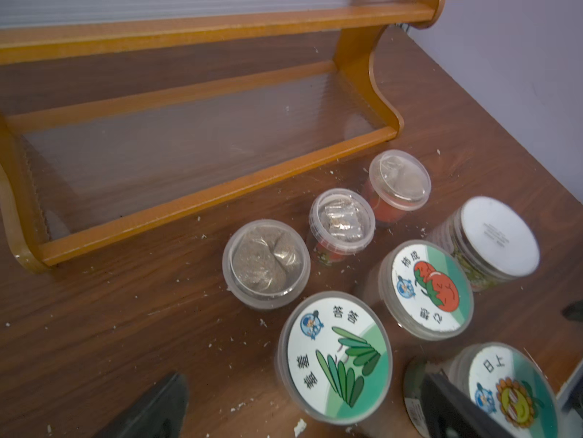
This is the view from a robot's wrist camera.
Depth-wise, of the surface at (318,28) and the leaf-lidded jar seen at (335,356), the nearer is the leaf-lidded jar seen at (335,356).
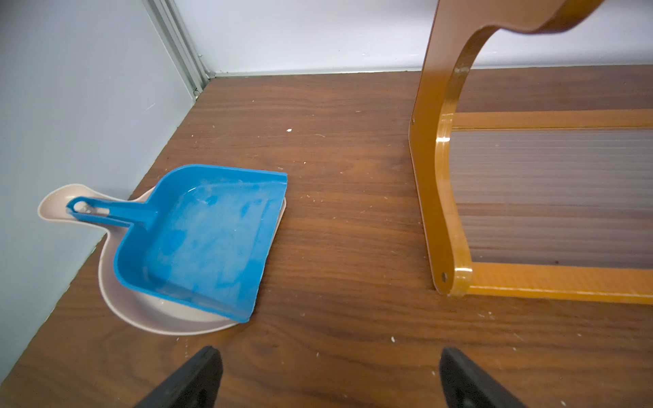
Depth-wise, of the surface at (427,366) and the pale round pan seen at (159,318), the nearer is the surface at (427,366).
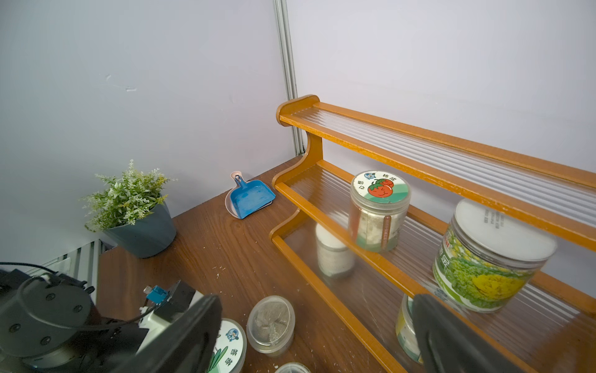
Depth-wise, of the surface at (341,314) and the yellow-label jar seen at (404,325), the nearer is the yellow-label jar seen at (404,325).
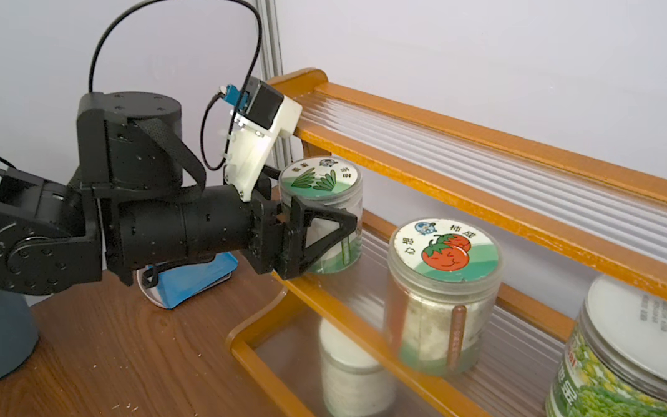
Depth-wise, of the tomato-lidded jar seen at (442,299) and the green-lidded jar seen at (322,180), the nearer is the tomato-lidded jar.
